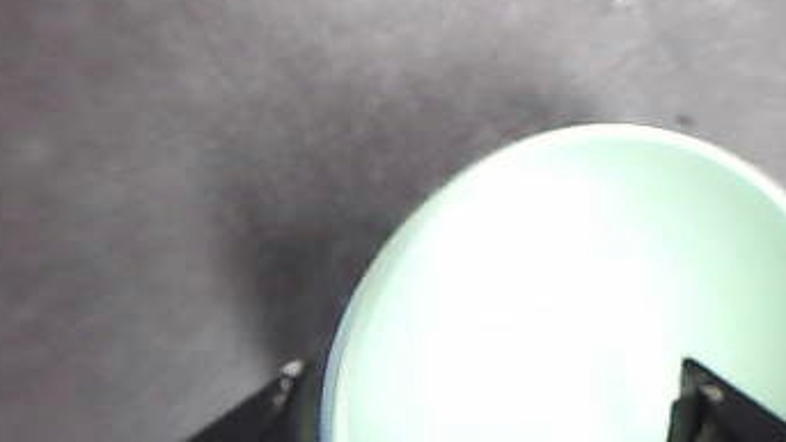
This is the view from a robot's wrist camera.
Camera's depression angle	74°
